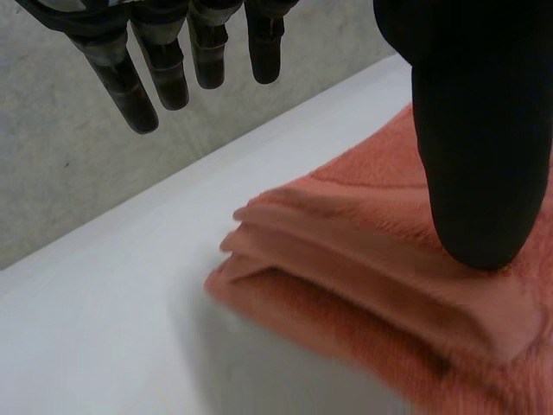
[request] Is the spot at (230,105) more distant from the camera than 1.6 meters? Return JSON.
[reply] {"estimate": false}
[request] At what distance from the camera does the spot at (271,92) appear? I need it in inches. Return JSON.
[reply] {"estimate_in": 27.6}
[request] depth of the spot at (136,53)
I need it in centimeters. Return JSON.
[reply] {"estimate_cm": 56.9}
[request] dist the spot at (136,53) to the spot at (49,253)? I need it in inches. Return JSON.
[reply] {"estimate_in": 13.9}
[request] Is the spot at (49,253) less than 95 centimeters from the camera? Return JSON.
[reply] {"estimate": true}
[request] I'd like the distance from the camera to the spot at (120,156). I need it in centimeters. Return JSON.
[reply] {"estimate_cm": 59.5}
